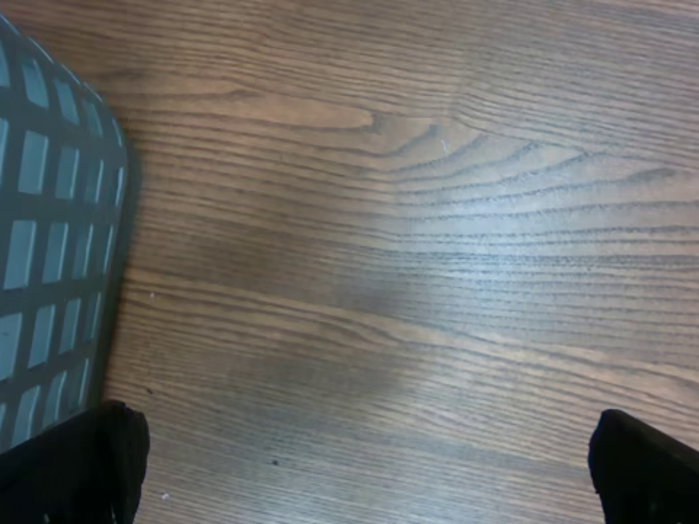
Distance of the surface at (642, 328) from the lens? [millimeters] 285 millimeters
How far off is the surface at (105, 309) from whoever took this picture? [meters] 0.272 meters
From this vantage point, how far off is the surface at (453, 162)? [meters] 0.288 meters
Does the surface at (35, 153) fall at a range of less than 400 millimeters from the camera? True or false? true
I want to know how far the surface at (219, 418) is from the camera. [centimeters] 30.0 centimeters
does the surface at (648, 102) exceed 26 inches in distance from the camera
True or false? false
